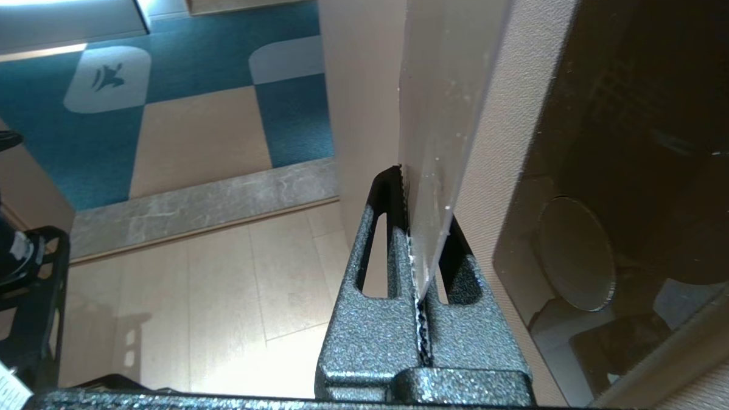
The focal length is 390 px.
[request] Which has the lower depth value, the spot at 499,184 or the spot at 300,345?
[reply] the spot at 499,184
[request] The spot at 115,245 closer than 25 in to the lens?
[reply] no
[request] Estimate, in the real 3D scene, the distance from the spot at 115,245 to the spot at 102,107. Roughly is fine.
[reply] 37 in
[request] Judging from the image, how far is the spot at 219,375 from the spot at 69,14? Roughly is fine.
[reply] 93 in
